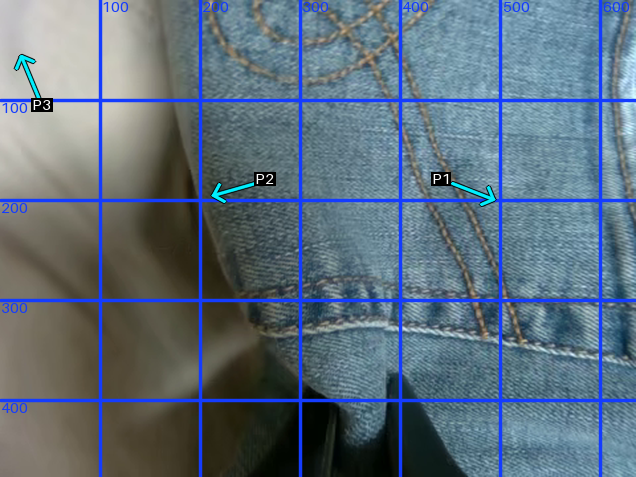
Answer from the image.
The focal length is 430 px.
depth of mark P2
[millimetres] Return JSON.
{"value_mm": 135}
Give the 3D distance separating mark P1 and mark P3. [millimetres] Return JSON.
{"value_mm": 159}
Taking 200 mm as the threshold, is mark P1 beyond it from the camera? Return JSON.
{"value": false}
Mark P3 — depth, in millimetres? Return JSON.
{"value_mm": 146}
